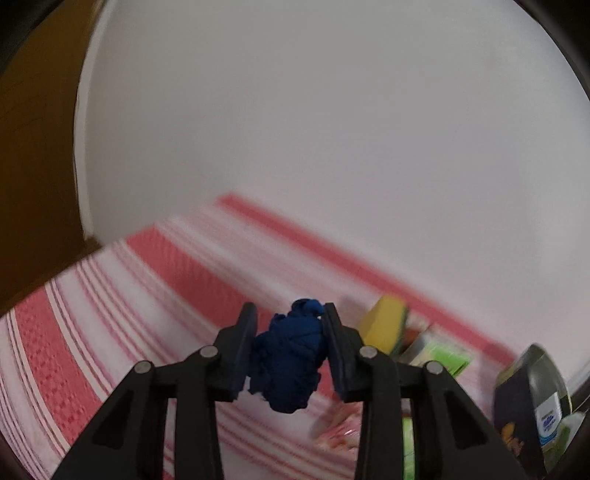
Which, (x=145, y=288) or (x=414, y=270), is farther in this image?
(x=414, y=270)

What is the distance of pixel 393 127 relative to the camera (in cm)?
27.4

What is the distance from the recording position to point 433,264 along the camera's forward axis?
32.7 cm

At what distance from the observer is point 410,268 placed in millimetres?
346

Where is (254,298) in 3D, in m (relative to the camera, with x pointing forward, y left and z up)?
(0.213, 0.037, -0.045)

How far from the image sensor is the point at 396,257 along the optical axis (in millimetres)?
352

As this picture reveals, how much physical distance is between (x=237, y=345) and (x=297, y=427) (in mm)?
97

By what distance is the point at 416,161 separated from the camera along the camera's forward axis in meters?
0.280

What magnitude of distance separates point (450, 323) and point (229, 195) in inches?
16.41

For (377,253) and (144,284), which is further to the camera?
(377,253)

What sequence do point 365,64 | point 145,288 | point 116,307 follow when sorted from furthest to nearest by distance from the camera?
1. point 365,64
2. point 145,288
3. point 116,307

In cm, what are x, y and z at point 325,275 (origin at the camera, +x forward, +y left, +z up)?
(27.3, -3.8, -2.8)

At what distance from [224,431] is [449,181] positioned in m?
0.388

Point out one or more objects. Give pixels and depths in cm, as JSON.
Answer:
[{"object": "blue cloth ball", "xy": [288, 366], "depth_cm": 9.3}, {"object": "striped cloth", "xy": [129, 295], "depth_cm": 16.6}]

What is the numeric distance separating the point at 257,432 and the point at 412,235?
13.22 inches

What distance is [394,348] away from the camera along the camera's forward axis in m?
0.153

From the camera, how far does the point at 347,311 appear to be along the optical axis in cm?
23.2

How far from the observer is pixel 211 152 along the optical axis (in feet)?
1.421
